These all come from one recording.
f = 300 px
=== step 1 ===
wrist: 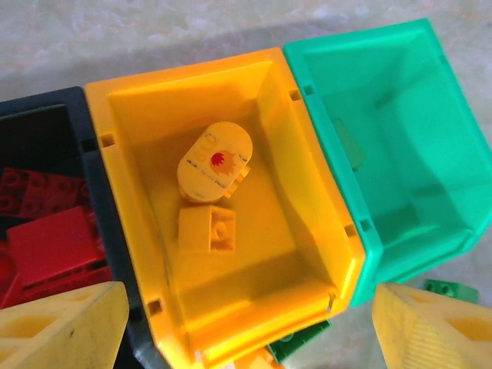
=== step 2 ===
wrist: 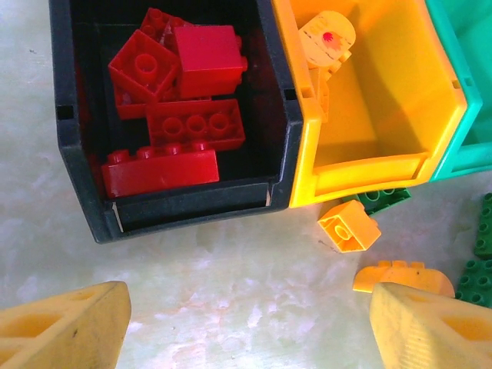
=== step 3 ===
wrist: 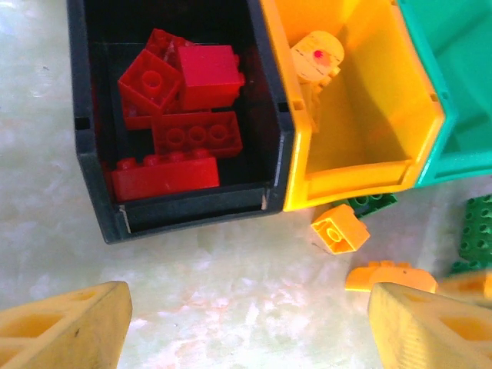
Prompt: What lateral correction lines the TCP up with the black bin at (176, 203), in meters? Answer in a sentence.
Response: To be in line with the black bin at (176, 203), the fingertips should slide 0.046 metres to the left.

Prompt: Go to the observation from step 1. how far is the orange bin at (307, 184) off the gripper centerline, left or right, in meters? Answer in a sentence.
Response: The lateral offset of the orange bin at (307, 184) from the gripper fingertips is 0.037 metres to the right.

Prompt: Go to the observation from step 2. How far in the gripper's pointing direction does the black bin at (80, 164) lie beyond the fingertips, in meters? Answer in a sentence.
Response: For the fingertips to be even with the black bin at (80, 164), the arm must advance 0.057 metres.

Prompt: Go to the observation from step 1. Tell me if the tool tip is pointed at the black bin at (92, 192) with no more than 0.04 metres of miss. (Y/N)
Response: N.

